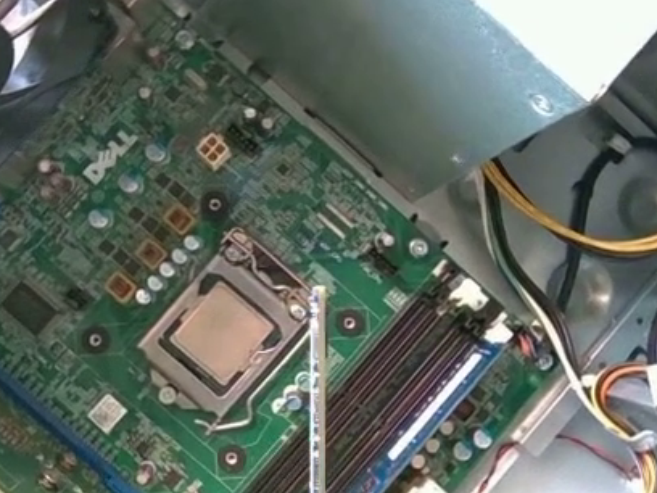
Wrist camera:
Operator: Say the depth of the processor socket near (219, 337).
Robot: 10.2 inches.
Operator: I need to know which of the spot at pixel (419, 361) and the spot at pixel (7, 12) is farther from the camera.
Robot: The spot at pixel (419, 361).
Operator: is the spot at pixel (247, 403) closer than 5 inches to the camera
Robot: No.
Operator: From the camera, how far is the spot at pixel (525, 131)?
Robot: 6.5 inches.
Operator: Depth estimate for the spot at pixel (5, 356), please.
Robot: 9.9 inches.
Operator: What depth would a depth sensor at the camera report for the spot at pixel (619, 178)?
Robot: 11.9 inches.
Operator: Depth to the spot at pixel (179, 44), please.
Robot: 10.6 inches.
